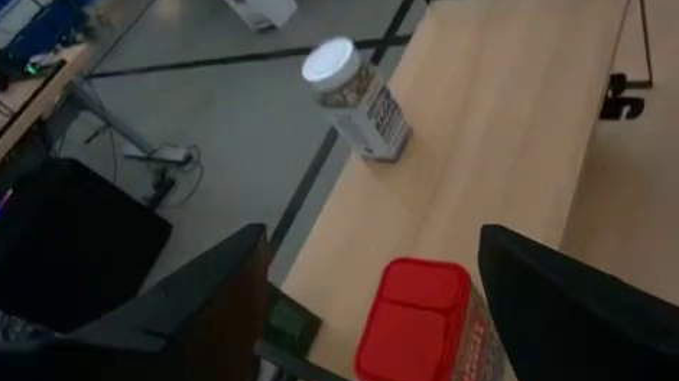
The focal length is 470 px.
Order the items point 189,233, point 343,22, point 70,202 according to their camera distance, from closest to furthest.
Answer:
point 70,202 → point 189,233 → point 343,22

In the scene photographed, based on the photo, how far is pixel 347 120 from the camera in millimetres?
370

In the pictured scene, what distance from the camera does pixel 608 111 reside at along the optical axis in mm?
425

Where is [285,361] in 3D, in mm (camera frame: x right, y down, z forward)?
(-35, 110, 305)

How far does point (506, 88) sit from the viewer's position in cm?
38.5

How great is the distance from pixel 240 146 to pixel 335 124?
6.573 feet

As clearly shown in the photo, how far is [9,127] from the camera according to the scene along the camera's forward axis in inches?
71.95

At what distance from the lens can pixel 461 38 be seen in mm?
450

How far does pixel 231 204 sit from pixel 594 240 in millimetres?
1802

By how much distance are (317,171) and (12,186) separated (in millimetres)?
1329

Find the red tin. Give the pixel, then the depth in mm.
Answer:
(416, 329), 219 mm

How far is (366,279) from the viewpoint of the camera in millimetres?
350

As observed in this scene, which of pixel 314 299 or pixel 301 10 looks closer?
pixel 314 299

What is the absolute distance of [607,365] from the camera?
6.7 centimetres

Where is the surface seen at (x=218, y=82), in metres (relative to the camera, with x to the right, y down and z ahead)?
(-0.747, -0.667, 2.862)

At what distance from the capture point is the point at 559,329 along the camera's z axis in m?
0.08

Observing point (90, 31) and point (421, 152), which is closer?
point (421, 152)

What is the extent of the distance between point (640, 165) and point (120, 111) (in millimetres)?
3587
